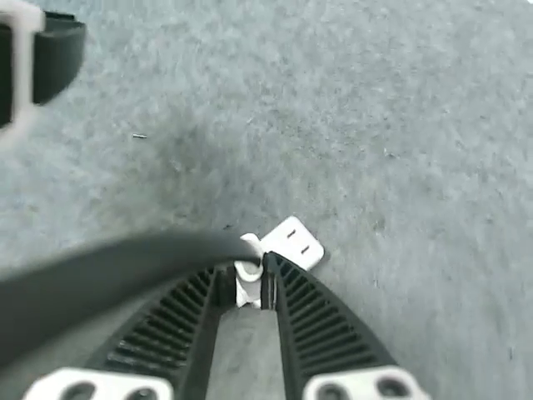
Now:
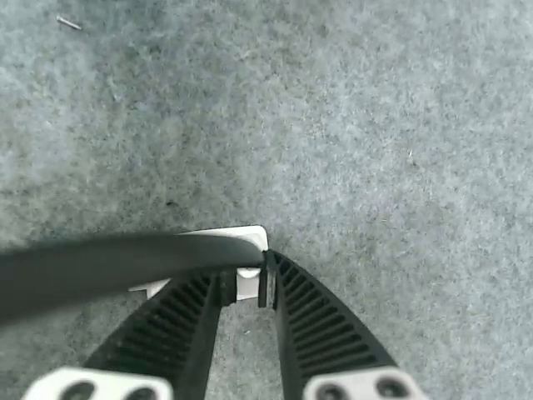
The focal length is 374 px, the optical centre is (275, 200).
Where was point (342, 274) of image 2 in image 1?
[368, 246]
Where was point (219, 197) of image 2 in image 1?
[260, 214]
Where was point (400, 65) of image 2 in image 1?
[355, 97]
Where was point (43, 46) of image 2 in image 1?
[124, 153]
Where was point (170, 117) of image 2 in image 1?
[212, 173]
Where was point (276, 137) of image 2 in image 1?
[286, 165]
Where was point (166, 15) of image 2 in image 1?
[194, 114]
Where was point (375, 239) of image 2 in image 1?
[383, 215]
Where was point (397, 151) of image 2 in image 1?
[375, 150]
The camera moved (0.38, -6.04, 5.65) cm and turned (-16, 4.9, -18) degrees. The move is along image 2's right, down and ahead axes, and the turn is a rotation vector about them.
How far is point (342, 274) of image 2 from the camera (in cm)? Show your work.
Same point in image 1: (368, 246)
Lens distortion: small
Without the rotation = (368, 246) rotated by (16, -4.9, 18) degrees = (333, 164)
Parallax in y = 164 - 274 = -110 px
Pixels from centre = 164 - 200 = -36 px
Depth = (focal length * move down - pixels from centre * move ahead) / parallax = (374 * (-6.04) - (-36) * 5.65) / (-110) = (-2258.96 - (-203.4)) / (-110) = -2055.56 / (-110) = 18.7 cm
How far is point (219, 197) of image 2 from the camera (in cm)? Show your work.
Same point in image 1: (260, 214)
Lens distortion: small
Without the rotation = (260, 214) rotated by (16, -4.9, 18) degrees = (240, 98)
Parallax in y = 98 - 197 = -99 px
Pixels from centre = 98 - 200 = -102 px
Depth = (focal length * move down - pixels from centre * move ahead) / parallax = (374 * (-6.04) - (-102) * 5.65) / (-99) = (-2258.96 - (-576.3)) / (-99) = -1682.66 / (-99) = 17.0 cm
